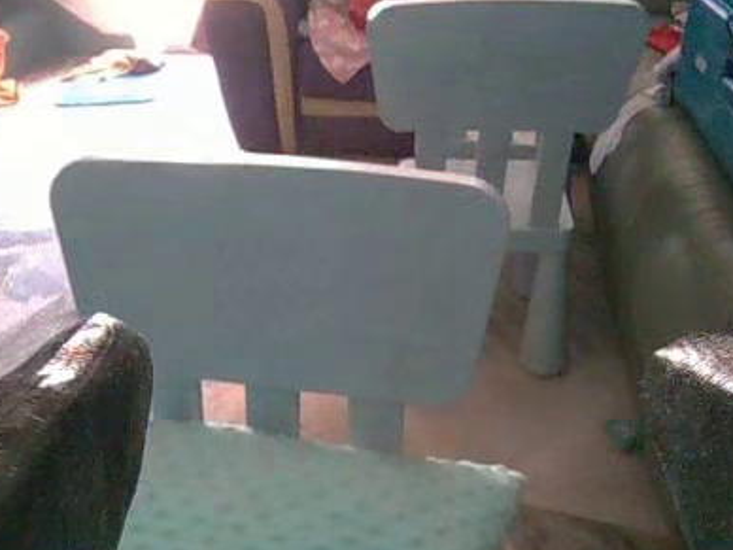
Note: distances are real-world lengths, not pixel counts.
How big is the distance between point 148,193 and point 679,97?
916 mm

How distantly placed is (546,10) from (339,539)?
30.64 inches

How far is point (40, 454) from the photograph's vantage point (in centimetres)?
6.6

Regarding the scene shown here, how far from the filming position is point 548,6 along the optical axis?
1.022 m

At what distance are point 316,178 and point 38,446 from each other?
0.527m

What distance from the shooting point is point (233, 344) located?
0.648 m

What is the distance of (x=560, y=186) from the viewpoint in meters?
1.204

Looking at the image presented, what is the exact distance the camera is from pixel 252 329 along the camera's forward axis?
0.640 meters

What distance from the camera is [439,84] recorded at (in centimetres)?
109.9

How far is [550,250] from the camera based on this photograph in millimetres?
1268

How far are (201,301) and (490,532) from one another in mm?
295

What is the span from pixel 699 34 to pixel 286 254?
81.8 cm

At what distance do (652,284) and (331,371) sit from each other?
52.0 cm

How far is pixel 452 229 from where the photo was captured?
0.580m

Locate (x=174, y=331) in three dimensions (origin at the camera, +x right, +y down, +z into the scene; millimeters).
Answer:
(-166, 48, 653)

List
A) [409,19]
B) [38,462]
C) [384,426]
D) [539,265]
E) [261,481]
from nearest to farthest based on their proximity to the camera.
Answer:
[38,462], [261,481], [384,426], [409,19], [539,265]

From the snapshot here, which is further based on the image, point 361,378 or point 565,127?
point 565,127

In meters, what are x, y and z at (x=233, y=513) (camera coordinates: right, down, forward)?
(-0.094, 0.167, 0.528)

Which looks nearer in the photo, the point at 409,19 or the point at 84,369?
the point at 84,369

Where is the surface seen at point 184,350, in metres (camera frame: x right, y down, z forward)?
(-0.159, 0.064, 0.658)

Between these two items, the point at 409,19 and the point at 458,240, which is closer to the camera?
the point at 458,240

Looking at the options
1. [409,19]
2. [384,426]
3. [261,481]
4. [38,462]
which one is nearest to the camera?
[38,462]

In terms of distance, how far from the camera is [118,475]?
87mm
